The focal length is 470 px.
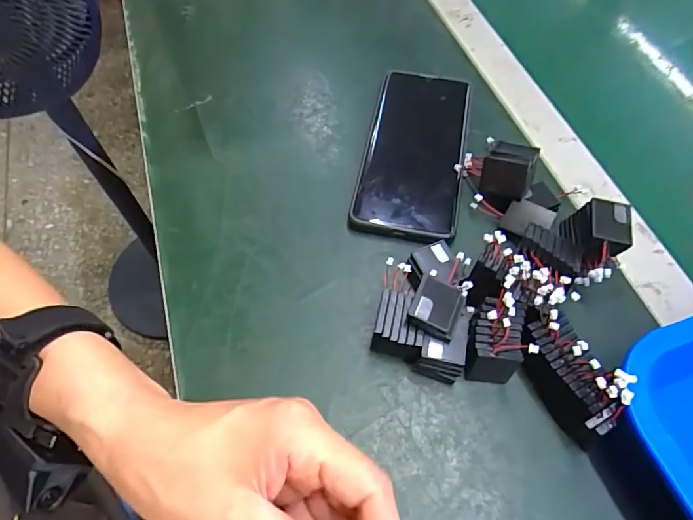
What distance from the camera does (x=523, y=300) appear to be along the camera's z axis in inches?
11.03

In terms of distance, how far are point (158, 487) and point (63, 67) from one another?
1.752 ft

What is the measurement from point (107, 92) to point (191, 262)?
1.33 meters

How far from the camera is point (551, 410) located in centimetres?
27.5

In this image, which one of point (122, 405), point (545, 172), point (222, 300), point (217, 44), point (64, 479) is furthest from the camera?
point (217, 44)

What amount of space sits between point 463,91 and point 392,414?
0.893 feet

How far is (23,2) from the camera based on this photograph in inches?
18.48

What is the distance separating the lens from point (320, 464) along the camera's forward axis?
0.613 feet

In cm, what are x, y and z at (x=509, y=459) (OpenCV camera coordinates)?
(9.1, 11.1, 26.3)

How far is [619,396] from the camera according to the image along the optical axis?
0.753 ft

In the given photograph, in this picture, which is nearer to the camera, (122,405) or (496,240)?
(122,405)

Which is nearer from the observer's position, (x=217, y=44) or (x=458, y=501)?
(x=458, y=501)

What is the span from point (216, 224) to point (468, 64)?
285mm

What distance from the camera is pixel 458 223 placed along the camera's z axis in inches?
13.35

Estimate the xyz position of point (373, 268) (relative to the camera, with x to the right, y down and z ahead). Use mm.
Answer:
(19, 6, 323)

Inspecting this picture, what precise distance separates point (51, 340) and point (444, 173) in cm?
27.1

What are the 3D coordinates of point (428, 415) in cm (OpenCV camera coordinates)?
(4.8, 9.0, 27.5)

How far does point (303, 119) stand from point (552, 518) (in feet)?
1.07

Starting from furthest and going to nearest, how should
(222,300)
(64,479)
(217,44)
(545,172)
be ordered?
1. (217,44)
2. (545,172)
3. (222,300)
4. (64,479)

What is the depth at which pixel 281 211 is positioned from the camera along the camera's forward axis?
348 millimetres

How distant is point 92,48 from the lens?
1.762 ft

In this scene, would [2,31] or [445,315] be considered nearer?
[445,315]

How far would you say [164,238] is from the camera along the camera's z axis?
1.092 ft
